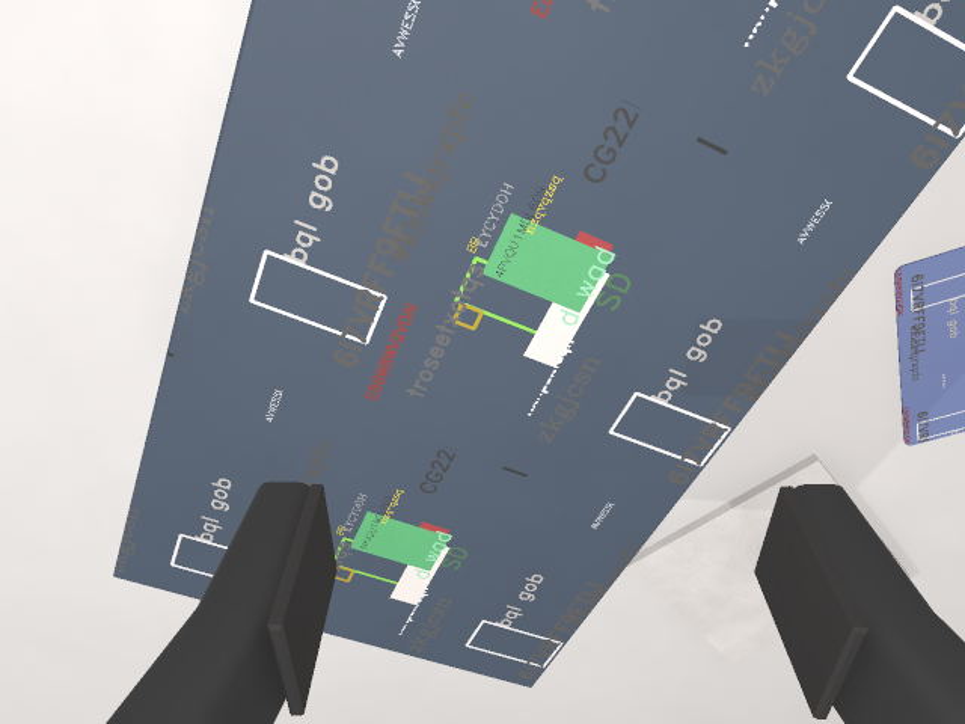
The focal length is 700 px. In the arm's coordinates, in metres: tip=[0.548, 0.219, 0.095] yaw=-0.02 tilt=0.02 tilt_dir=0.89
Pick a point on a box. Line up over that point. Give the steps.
Box: pixel (517, 284)
Where the gripper would land: (527, 357)
Gap right in the picture: about -0.002 m
Gap up in the picture: about 0.018 m
Picture right, in the arm's axes = (cos(yaw), sin(yaw)) = (cos(-0.02), sin(-0.02)) = (1.000, -0.020)
Picture up, in the arm's axes = (-sin(yaw), cos(yaw)) = (0.020, 1.000)
Move = gap right * picture right + gap up * picture up = -0.002 * (1.000, -0.020) + 0.018 * (0.020, 1.000) = (-0.002, 0.018) m
New position = tip + move = (0.548, 0.219) + (-0.002, 0.018) = (0.546, 0.237) m
Length of the move = sqrt((-0.002)^2 + 0.018^2) = 0.018 m
Lined up before the move (within 0.02 m)? 0.018 < 0.02, so yes
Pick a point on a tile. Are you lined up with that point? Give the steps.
Tile: pixel (724, 566)
Where the gripper would land: (527, 357)
Gap right in the picture: about 0.102 m
Gap up in the picture: about -0.167 m
Picture right, in the arm's axes = (cos(yaw), sin(yaw)) = (cos(-0.02), sin(-0.02)) = (1.000, -0.020)
Picture up, in the arm's axes = (-sin(yaw), cos(yaw)) = (0.020, 1.000)
Move = gap right * picture right + gap up * picture up = 0.102 * (1.000, -0.020) + (-0.167) * (0.020, 1.000) = (0.099, -0.169) m
New position = tip + move = (0.548, 0.219) + (0.099, -0.169) = (0.647, 0.050) m
Length of the move = sqrt(0.099^2 + (-0.169)^2) = 0.196 m
Lined up (within 0.02 m)? 0.196 >= 0.02, so no
